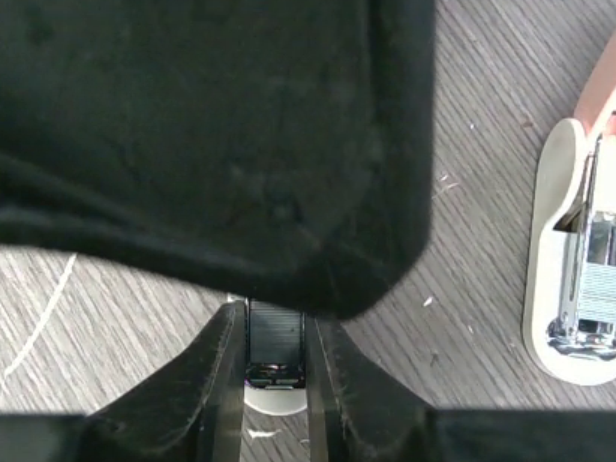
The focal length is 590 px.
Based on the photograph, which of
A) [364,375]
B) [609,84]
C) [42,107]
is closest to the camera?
[42,107]

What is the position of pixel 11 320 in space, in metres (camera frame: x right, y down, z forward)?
(-0.084, 0.025, 0.161)

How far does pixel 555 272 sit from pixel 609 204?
2.1 centimetres

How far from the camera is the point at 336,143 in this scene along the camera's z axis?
44 mm

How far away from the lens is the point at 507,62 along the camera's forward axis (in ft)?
0.562

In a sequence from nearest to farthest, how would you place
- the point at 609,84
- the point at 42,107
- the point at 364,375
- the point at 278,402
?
the point at 42,107 → the point at 364,375 → the point at 609,84 → the point at 278,402

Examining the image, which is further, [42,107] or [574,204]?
[574,204]

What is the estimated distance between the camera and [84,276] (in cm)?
16.3

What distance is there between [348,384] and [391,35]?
0.065 metres

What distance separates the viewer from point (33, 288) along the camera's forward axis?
0.533 feet

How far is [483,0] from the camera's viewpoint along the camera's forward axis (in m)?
0.174

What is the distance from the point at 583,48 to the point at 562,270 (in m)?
0.067

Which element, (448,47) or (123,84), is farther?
(448,47)

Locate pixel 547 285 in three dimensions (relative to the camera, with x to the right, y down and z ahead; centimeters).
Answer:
(6.1, 1.4, 15.3)

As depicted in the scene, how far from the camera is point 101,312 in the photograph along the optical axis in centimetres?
16.1

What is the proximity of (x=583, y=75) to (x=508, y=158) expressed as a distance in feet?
0.107

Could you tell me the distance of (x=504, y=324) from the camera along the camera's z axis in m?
0.160

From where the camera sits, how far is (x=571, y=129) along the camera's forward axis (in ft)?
0.479

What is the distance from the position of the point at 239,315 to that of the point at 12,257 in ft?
0.248

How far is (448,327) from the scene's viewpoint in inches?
6.30

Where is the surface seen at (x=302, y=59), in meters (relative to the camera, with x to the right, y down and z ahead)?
(0.000, -0.011, 0.039)

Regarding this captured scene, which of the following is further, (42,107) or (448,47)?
(448,47)

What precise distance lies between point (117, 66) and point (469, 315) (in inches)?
5.55
